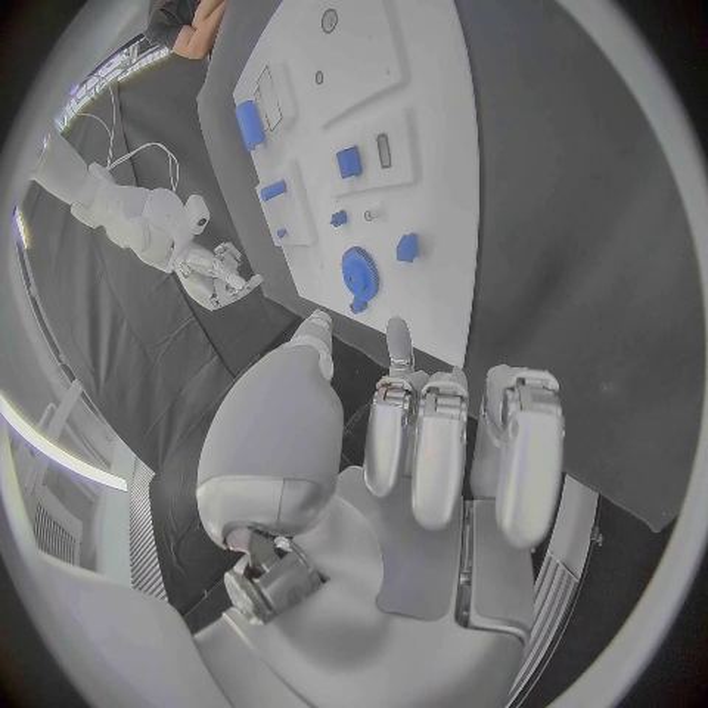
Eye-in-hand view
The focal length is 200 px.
How much distance separates the camera from point (432, 224)? approximately 15.8 cm
Give a pixel on a gear, and its distance along the optical axis in cm. It may not be in the frame, in which case answer N/A. (359, 273), 24.0 cm
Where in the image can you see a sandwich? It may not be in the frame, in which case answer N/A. N/A
For this image, determine the depth of point (416, 210). approximately 16.1 cm
